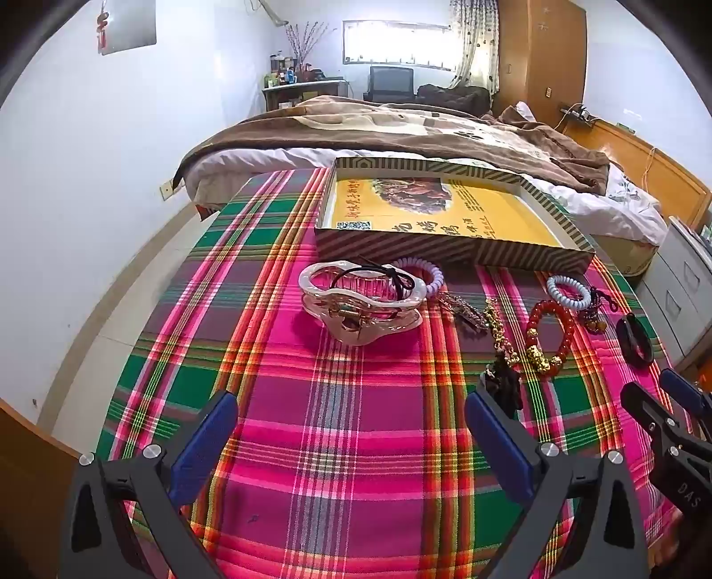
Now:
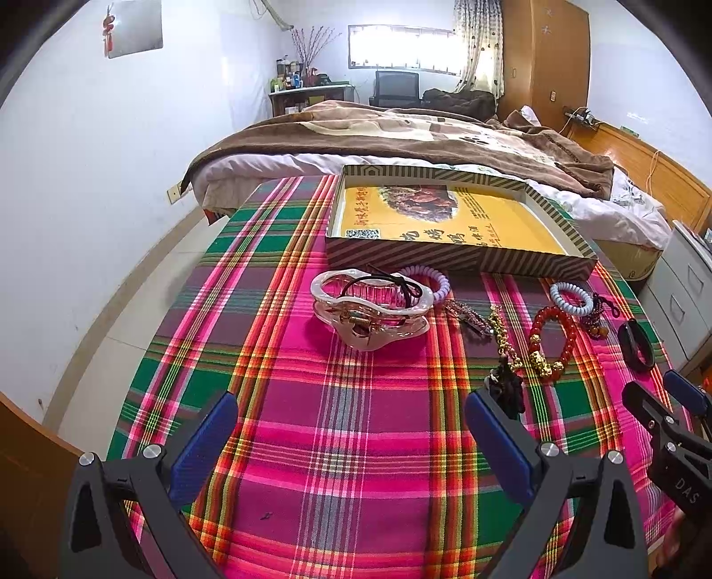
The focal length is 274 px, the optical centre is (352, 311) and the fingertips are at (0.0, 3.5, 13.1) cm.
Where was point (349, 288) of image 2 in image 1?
[339, 281]
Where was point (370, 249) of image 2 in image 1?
[361, 241]
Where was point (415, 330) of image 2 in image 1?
[407, 324]
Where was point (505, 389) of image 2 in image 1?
[502, 385]
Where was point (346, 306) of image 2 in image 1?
[335, 299]
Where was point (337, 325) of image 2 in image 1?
[326, 319]
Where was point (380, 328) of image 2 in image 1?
[371, 322]
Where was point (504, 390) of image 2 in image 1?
[501, 386]
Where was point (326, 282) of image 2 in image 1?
[315, 274]
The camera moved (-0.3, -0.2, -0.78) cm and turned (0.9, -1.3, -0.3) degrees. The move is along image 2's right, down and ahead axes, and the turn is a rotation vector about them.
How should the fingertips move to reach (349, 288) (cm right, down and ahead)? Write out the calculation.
Match in image 1: (339, 281)
Lens distortion: small
Corrected for the turn = (339, 281) rotated by (-0.9, 1.3, 0.3) degrees = (345, 285)
Parallax in x = 345 - 349 = -4 px, too small to triangulate
Estimated depth ≈ 21.0 cm
Right of the camera = (x - centre x) · depth / focal length = (349 - 352) · 21.0 / 274 = -0.2 cm
Down from the camera = (y - centre y) · depth / focal length = (288 - 311) · 21.0 / 274 = -1.8 cm
From the fingertips = (right, down, depth) - fingertips = (-0.2, -1.8, 21.0) - (0.0, 3.5, 13.1) = (-0.2, -5.3, 7.9) cm
Would the fingertips close on that exact spot? no
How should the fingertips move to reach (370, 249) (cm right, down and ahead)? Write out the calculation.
Match in image 1: (361, 241)
Lens distortion: small
Corrected for the turn = (361, 241) rotated by (-0.9, 1.3, 0.3) degrees = (368, 246)
Parallax in y = 246 - 249 = -3 px, too small to triangulate
Estimated depth ≈ 24.5 cm
Right of the camera ≈ 1.6 cm
Down from the camera ≈ -5.7 cm
From the fingertips = (right, down, depth) - fingertips = (1.6, -5.7, 24.5) - (0.0, 3.5, 13.1) = (1.6, -9.2, 11.4) cm
Would the fingertips close on that exact spot? no
